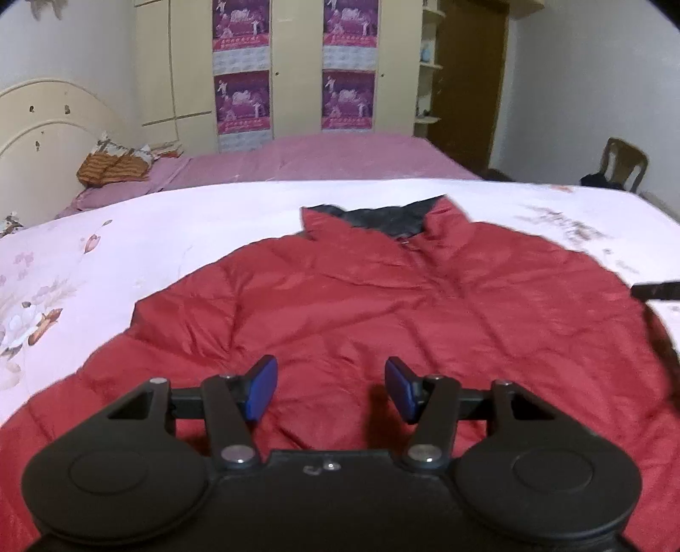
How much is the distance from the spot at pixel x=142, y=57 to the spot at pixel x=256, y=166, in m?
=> 1.282m
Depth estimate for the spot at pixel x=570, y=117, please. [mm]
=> 1693mm
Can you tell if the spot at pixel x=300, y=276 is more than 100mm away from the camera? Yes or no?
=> yes
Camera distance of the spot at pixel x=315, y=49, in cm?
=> 162.3cm
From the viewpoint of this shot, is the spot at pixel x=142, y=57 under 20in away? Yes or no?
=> no
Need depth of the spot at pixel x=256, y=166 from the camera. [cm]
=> 131.1cm
